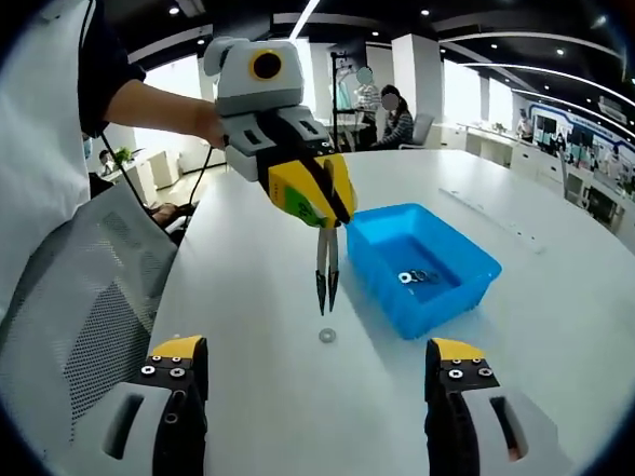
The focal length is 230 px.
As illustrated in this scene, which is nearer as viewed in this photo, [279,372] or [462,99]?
[279,372]

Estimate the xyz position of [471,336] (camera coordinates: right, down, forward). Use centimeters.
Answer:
(15.0, 9.6, 17.1)

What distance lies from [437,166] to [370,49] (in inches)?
172.45

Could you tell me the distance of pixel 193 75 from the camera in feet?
9.798

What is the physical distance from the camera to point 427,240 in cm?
28.9

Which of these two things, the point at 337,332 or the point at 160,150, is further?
the point at 160,150

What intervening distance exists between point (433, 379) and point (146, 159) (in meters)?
4.022

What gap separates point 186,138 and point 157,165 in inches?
32.54

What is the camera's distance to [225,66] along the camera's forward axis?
0.424 feet

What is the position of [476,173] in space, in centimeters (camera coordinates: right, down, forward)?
(54.5, -22.3, 62.1)

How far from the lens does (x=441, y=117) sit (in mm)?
3545

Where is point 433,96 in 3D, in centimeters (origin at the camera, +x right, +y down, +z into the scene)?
(218.2, -267.4, 329.1)

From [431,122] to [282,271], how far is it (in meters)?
2.346

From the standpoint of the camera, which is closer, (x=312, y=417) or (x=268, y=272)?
(x=312, y=417)

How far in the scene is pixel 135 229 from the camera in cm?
27.0

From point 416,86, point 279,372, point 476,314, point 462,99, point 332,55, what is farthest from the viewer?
point 462,99

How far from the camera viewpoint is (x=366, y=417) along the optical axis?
127mm

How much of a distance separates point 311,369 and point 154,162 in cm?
438.0

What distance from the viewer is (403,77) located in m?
3.287

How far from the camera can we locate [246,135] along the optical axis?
152 mm

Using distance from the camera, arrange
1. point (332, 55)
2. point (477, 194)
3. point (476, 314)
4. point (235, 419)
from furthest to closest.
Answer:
point (332, 55), point (477, 194), point (476, 314), point (235, 419)

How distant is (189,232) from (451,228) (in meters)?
0.431

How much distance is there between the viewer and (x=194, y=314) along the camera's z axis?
22.1 centimetres
